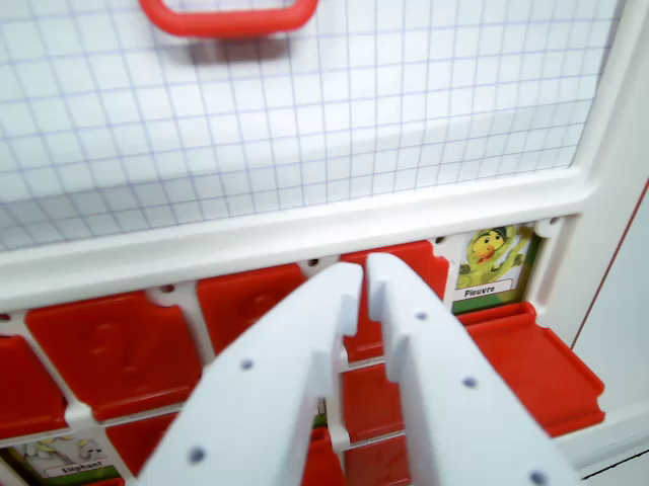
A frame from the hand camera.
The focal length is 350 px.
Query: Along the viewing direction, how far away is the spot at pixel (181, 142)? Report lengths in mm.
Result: 61 millimeters
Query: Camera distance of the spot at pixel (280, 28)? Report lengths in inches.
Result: 2 inches
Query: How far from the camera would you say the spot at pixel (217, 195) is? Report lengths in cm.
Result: 7 centimeters
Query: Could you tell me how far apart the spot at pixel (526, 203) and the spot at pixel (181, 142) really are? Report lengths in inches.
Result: 3 inches
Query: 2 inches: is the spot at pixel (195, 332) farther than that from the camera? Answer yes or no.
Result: yes
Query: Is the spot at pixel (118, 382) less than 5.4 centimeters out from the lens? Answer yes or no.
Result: no
